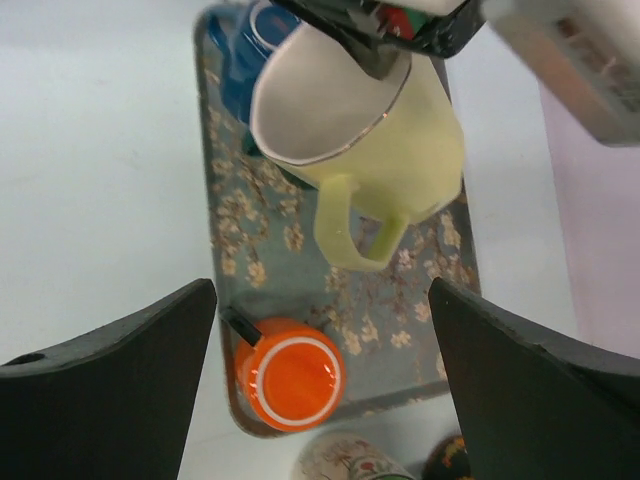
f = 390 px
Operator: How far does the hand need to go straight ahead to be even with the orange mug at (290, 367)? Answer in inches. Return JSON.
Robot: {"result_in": 1.6}
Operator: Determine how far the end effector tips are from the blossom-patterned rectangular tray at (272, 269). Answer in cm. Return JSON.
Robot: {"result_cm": 26.0}
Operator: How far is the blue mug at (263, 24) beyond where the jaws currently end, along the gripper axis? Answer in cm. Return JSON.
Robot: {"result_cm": 25.3}
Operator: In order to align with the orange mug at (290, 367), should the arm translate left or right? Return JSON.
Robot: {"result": "left"}
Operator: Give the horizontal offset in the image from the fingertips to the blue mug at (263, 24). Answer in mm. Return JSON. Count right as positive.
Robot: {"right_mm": -48}
